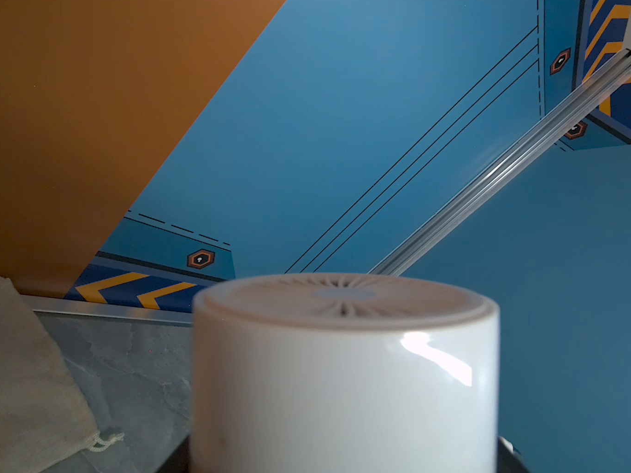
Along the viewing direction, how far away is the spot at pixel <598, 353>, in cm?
52.8 cm.
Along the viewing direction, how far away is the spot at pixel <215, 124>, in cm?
38.9 cm.
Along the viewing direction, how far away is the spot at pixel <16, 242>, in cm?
39.4 cm.
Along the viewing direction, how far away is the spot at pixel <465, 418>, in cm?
5.9 cm.
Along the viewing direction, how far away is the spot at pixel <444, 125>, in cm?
55.5 cm.
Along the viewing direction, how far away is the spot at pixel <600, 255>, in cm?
56.3 cm.
